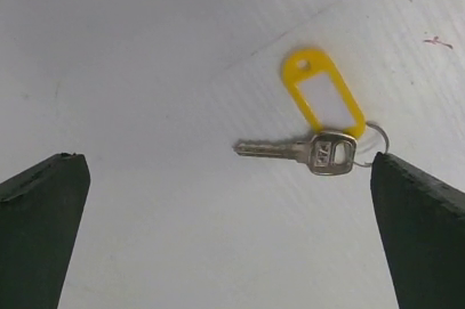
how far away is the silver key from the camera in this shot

Maybe 22.3 centimetres.

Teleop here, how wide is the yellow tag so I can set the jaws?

It's about 2.2 centimetres across.

